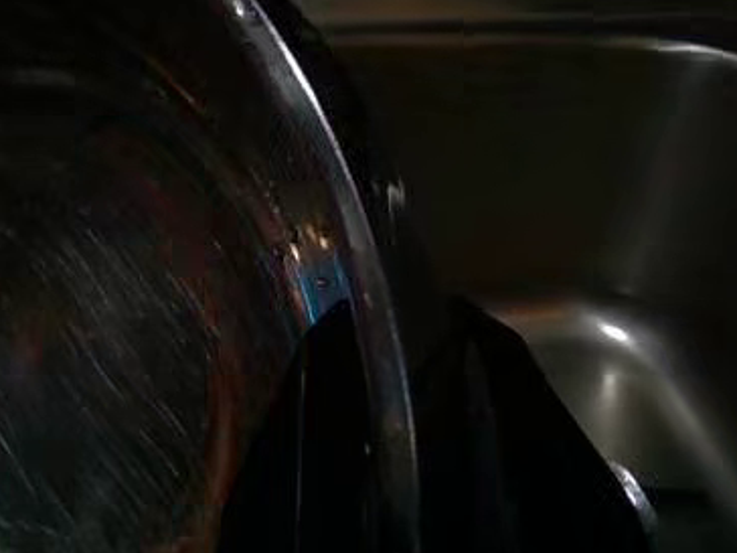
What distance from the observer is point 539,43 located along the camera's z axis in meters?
0.388

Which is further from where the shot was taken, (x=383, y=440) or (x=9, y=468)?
(x=9, y=468)

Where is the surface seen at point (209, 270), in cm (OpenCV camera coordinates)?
(-2.3, -0.1, 11.9)

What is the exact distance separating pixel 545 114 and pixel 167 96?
0.318 m

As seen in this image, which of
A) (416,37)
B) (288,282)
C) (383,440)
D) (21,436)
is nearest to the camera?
(383,440)

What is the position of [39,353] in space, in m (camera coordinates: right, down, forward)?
(-0.055, 0.013, 0.135)

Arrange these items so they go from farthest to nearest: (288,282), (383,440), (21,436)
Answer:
(21,436), (288,282), (383,440)

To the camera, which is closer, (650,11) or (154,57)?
(154,57)

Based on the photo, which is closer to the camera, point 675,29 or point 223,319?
point 223,319

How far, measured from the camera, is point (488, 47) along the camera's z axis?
38.8cm

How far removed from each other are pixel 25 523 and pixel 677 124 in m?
0.353

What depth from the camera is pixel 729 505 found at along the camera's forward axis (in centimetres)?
39.7

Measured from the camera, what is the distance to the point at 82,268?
5.12 inches

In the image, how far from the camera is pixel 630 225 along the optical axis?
43.1 centimetres

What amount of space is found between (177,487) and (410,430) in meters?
0.060

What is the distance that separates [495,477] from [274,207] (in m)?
0.050

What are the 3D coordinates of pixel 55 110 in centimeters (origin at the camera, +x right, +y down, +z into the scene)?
(-5.0, -2.7, 12.8)

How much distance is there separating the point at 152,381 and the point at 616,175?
1.115 feet

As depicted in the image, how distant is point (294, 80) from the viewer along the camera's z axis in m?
0.078

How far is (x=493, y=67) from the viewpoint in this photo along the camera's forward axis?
39.3 cm

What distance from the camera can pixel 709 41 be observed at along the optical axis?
393 millimetres

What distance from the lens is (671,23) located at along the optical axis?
0.399m
